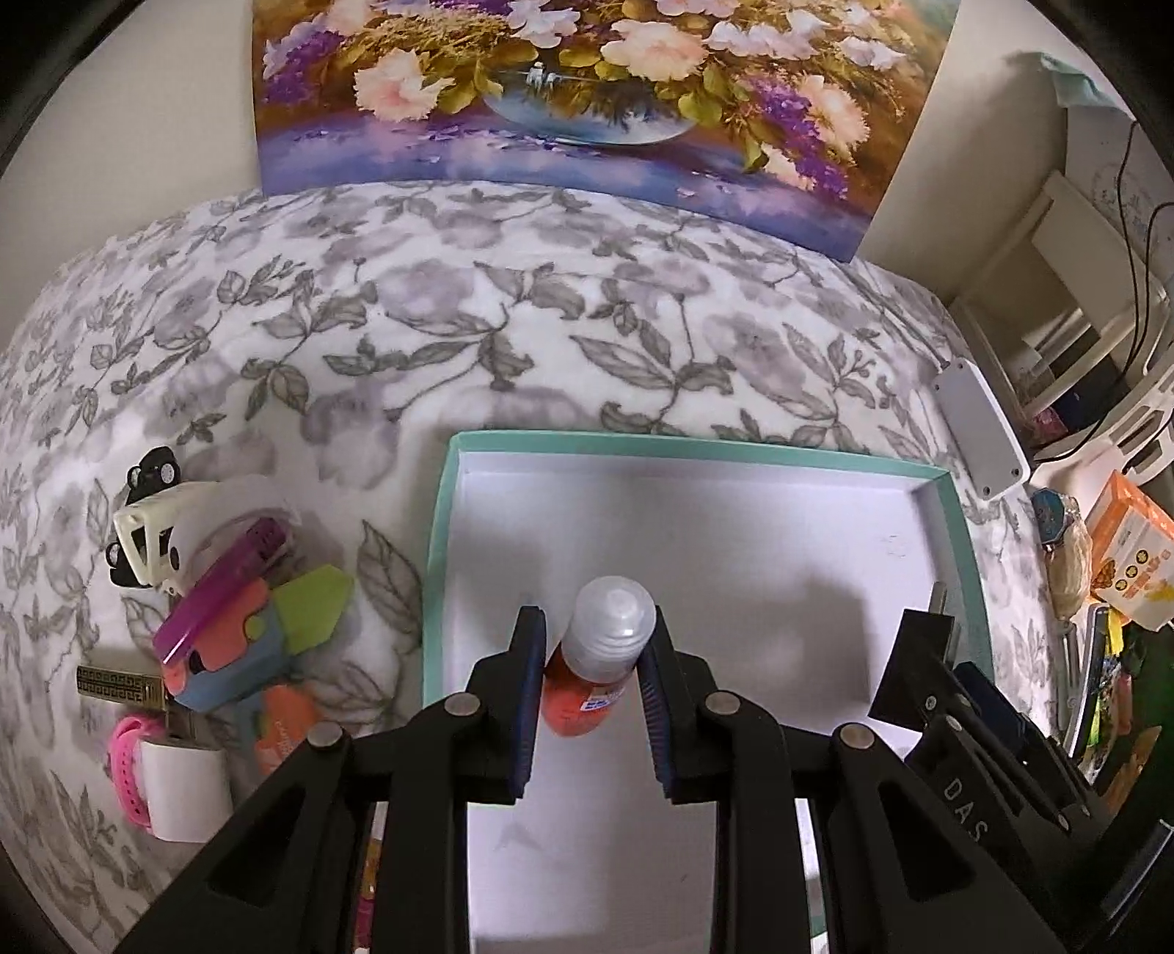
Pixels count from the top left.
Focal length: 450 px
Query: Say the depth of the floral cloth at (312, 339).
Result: It's 214 millimetres away.
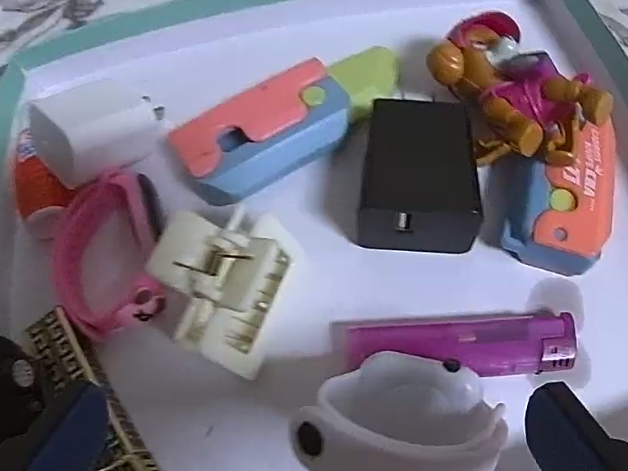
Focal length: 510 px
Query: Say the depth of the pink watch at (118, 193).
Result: It's 195 millimetres away.
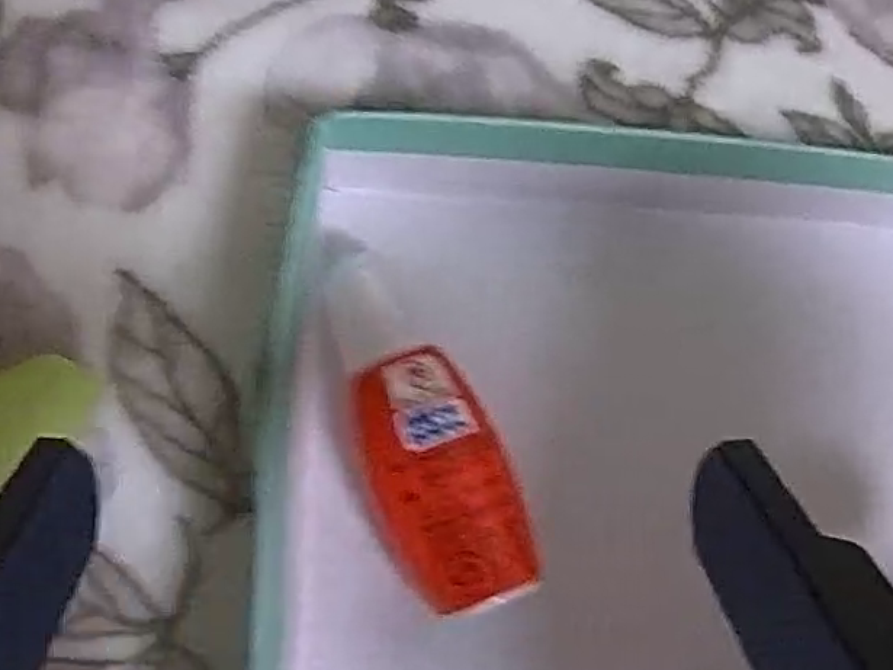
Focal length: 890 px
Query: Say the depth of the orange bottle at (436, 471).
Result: It's 161 millimetres away.
